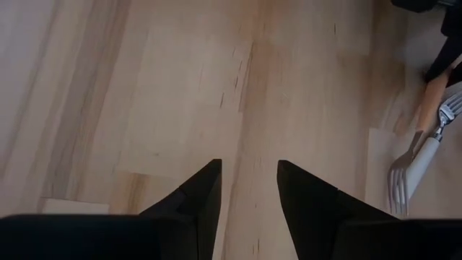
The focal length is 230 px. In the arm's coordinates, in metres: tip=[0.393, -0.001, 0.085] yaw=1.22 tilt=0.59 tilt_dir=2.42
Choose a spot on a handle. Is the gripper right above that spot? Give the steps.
Handle: pixel (437, 85)
Going straight down, the gripper lands at: (219, 175)
Error right in the picture ≈ 0.246 m
Error up in the picture ≈ 0.099 m
Picture right, in the arm's axes = (cos(yaw), sin(yaw)) = (cos(1.22), sin(1.22)) = (0.344, 0.939)
Picture up, in the arm's axes = (-sin(yaw), cos(yaw)) = (-0.939, 0.344)
Move = error right · picture right + error up · picture up = 0.246 · (0.344, 0.939) + 0.099 · (-0.939, 0.344) = (-0.008, 0.265) m
Goal = tip + move = (0.393, -0.001) + (-0.008, 0.265) = (0.385, 0.264) m
Length of the move = √((-0.008)² + 0.265²) = 0.265 m
Lined up (within 0.02 m)? 0.265 ≥ 0.02, so no
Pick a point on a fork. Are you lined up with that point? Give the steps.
Fork: pixel (397, 177)
Going straight down, the gripper lands at: (219, 175)
Error right in the picture ≈ 0.192 m
Error up in the picture ≈ -0.002 m
Picture right, in the arm's axes = (cos(yaw), sin(yaw)) = (cos(1.22), sin(1.22)) = (0.344, 0.939)
Picture up, in the arm's axes = (-sin(yaw), cos(yaw)) = (-0.939, 0.344)
Move = error right · picture right + error up · picture up = 0.192 · (0.344, 0.939) + (-0.002) · (-0.939, 0.344) = (0.068, 0.180) m
Goal = tip + move = (0.393, -0.001) + (0.068, 0.180) = (0.461, 0.179) m
Length of the move = √(0.068² + 0.180²) = 0.192 m
Lined up (within 0.02 m)? 0.192 ≥ 0.02, so no
